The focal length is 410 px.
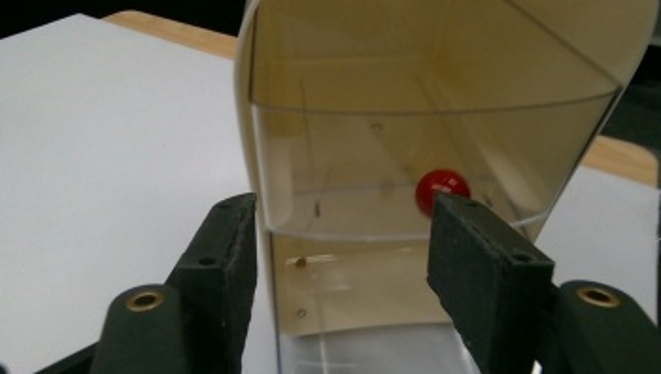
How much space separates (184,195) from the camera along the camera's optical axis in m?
0.33

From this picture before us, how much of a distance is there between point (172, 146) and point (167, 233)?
0.360ft

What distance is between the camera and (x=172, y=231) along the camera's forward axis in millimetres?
300

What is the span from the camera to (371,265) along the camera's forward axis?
267 millimetres

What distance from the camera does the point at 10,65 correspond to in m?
0.48

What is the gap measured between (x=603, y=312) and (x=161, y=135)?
1.280ft

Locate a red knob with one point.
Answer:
(440, 184)

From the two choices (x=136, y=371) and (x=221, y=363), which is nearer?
(x=136, y=371)

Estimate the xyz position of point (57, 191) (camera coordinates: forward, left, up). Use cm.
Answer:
(32.6, 22.5, -0.4)

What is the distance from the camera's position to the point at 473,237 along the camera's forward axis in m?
0.08

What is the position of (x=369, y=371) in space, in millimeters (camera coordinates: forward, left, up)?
(230, -22, -104)

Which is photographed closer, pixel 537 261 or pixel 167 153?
pixel 537 261

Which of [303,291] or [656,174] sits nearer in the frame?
[303,291]

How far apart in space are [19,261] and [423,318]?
0.27 m

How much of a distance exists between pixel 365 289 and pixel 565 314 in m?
0.19

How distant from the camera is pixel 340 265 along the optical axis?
0.27 m

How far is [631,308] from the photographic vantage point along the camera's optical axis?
66mm

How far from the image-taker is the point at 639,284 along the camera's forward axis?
0.28m
